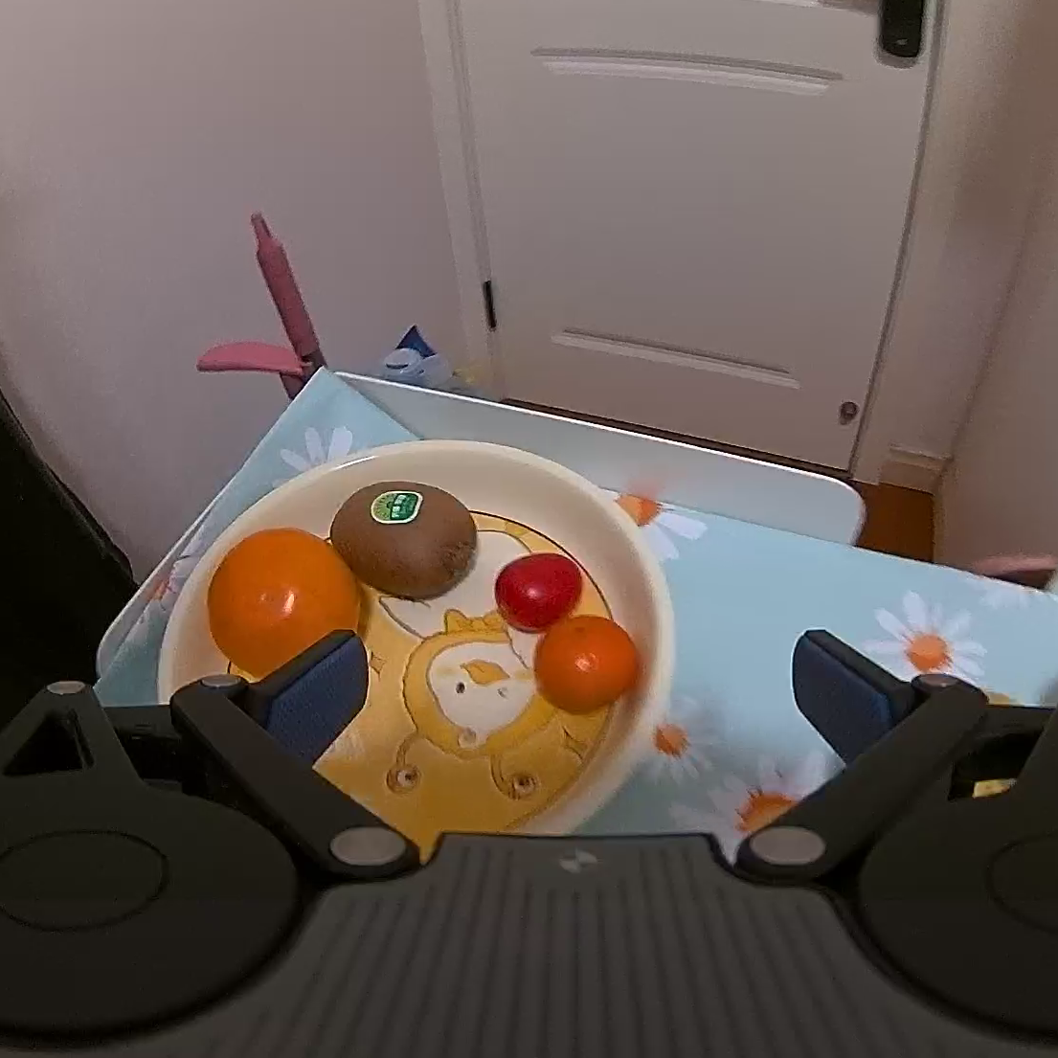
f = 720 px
If something is placed just right of the kiwi in the picture, is it on the side of the kiwi that faces the small mandarin @ [587, 663]?
Answer:
Yes
Suppose the kiwi was accidentally set down in the small mandarin @ [587, 663]'s spot. To return it, should it go left or right in this view?
Answer:
Left
